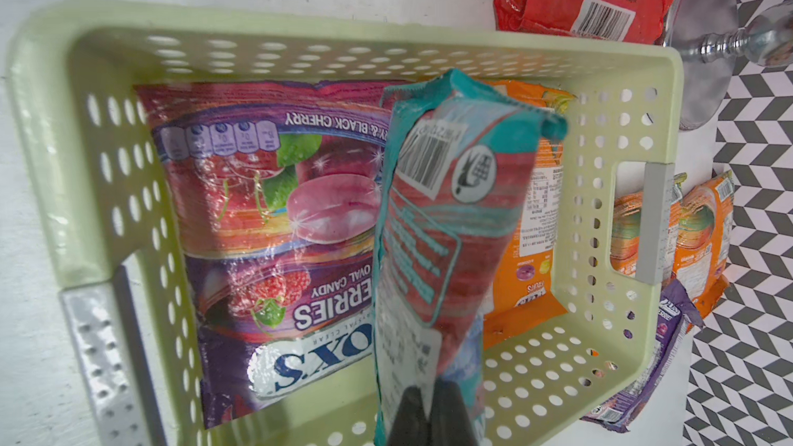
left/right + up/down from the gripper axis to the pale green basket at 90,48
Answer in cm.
It's 8.9cm left and 7.8cm up in the gripper's frame.
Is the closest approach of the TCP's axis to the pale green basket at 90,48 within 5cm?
no
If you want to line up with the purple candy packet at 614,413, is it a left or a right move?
That's right.
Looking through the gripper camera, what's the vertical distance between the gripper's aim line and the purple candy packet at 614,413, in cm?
Just 29.4cm down.
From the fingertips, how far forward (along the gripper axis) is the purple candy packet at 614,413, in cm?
Approx. 19.0cm.
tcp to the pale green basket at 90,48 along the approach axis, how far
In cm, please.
3.8cm ahead.
